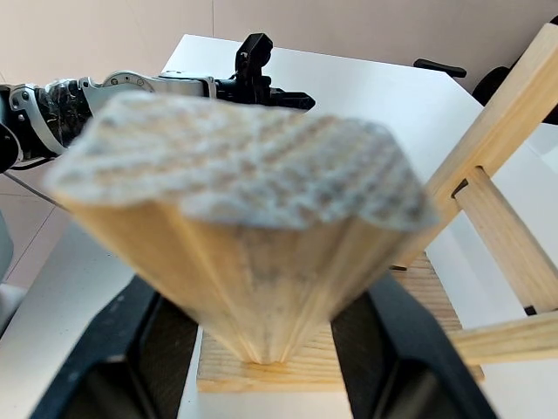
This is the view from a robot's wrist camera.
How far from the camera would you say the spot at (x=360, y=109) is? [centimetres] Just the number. 51.8
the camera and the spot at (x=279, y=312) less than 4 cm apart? no
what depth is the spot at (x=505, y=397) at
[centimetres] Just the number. 21.3
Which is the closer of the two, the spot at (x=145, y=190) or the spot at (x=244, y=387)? spot at (x=145, y=190)
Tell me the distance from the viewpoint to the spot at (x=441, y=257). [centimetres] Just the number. 30.2
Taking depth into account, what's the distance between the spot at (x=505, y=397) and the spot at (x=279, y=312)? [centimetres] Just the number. 26.5
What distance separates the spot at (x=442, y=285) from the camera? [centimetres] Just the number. 27.8
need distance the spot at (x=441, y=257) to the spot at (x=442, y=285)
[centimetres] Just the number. 3.8
